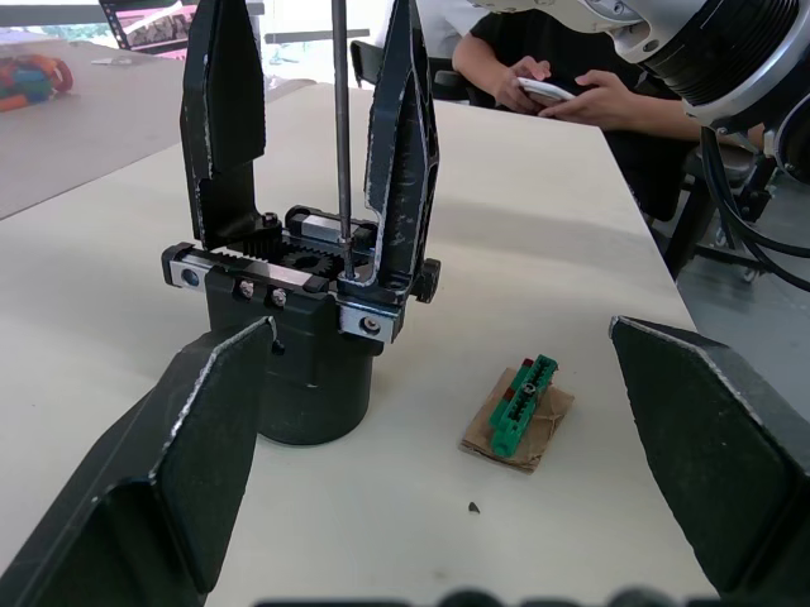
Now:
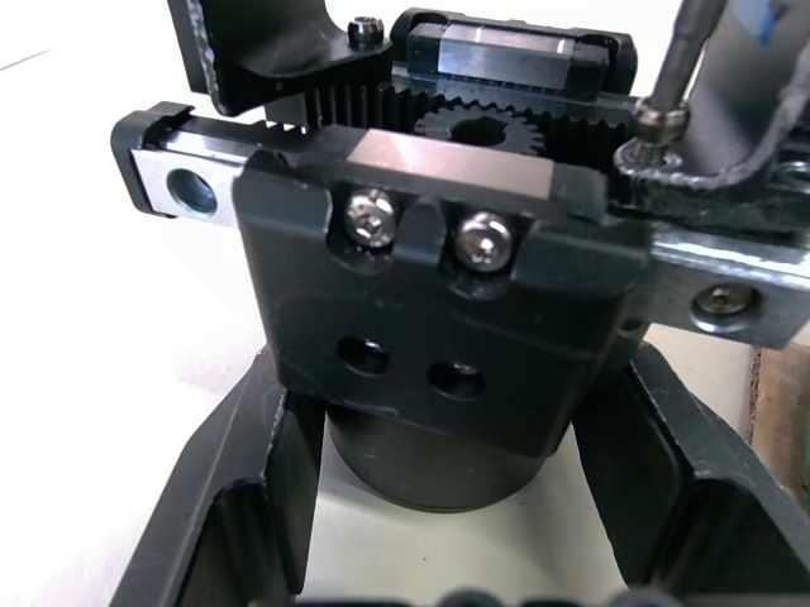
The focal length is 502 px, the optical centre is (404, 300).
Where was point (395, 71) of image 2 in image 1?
[283, 233]
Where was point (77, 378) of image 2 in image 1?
[107, 379]
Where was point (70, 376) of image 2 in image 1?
[102, 378]
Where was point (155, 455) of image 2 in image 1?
hidden
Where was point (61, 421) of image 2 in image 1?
[97, 399]
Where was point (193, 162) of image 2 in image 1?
[191, 266]
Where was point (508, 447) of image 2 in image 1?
[306, 378]
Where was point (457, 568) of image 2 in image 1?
[303, 468]
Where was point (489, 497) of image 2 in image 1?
[323, 434]
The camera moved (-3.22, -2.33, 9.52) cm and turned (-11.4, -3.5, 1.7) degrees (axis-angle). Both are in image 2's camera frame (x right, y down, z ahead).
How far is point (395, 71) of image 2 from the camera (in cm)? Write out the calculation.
Same point in image 1: (283, 233)
Lens distortion: small
Corrected for the turn = (283, 233) rotated by (11.4, 3.5, -1.7) degrees = (307, 132)
Disparity in x = 307 - 395 = -88 px
Pixels from centre = 307 - 404 = -97 px
Depth = (focal length * move right - pixels from centre * move ahead) / disparity = (502 * (-3.22) - (-97) * 9.52) / (-88) = (-1616.44 - (-923.44)) / (-88) = -693 / (-88) = 7.9 cm
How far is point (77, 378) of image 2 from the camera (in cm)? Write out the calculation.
Same point in image 1: (107, 379)
Lens distortion: small
Corrected for the turn = (107, 379) rotated by (11.4, 3.5, -1.7) degrees = (151, 285)
Disparity in y = 285 - 378 = -93 px
Pixels from centre = 285 - 300 = -15 px
Depth = (focal length * move down - pixels from centre * move ahead) / disparity = (502 * (-2.33) - (-15) * 9.52) / (-93) = (-1169.66 - (-142.8)) / (-93) = -1026.86 / (-93) = 11.0 cm
